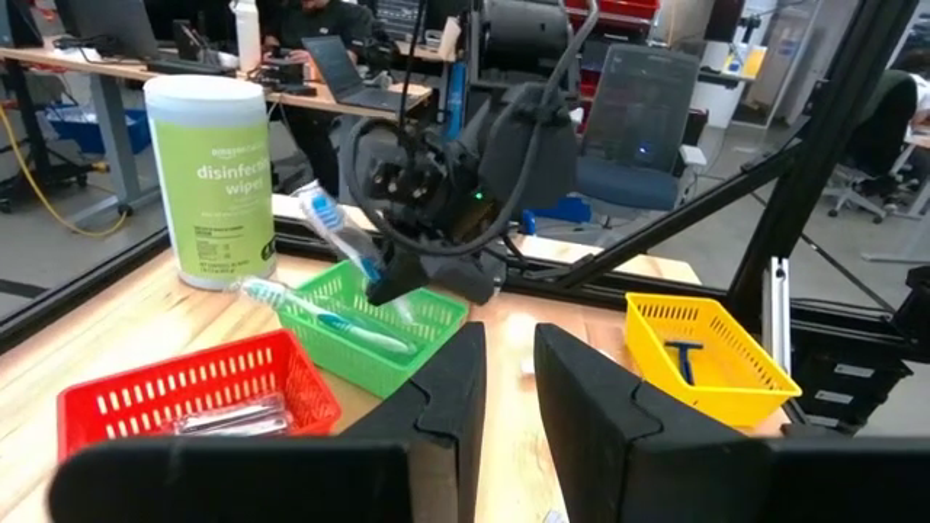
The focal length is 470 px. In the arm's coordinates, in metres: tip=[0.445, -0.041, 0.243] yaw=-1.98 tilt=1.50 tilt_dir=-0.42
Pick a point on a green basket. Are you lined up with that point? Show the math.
Green basket: at (366, 365)
Spot straight below the gripper: below the image
Gap right in the image ≈ -0.069 m
Gap up in the image ≈ 0.236 m
Image right, in the arm's axes = (cos(yaw), sin(yaw)) = (cos(-1.98), sin(-1.98)) = (-0.398, -0.917)
Image up, in the arm's axes = (-sin(yaw), cos(yaw)) = (0.917, -0.398)
Move = gap right × image right + gap up × image up = -0.069 × (-0.398, -0.917) + 0.236 × (0.917, -0.398) = (0.244, -0.031) m
Target = tip + move = (0.445, -0.041) + (0.244, -0.031) = (0.689, -0.072) m
Length of the move = √(0.244² + (-0.031)²) = 0.246 m
Lined up (within 0.02 m)? 0.246 ≥ 0.02, so no
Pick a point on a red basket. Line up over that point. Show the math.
Red basket: at (121, 406)
Spot straight below the gripper: below the image
Gap right in the image ≈ -0.229 m
Gap up in the image ≈ 0.168 m
Image right, in the arm's axes = (cos(yaw), sin(yaw)) = (cos(-1.98), sin(-1.98)) = (-0.398, -0.917)
Image up, in the arm's axes = (-sin(yaw), cos(yaw)) = (0.917, -0.398)
Move = gap right × image right + gap up × image up = -0.229 × (-0.398, -0.917) + 0.168 × (0.917, -0.398) = (0.245, 0.143) m
Target = tip + move = (0.445, -0.041) + (0.245, 0.143) = (0.690, 0.102) m
Length of the move = √(0.245² + 0.143²) = 0.284 m
Lined up before moving (within 0.02 m)? 0.284 ≥ 0.02, so no
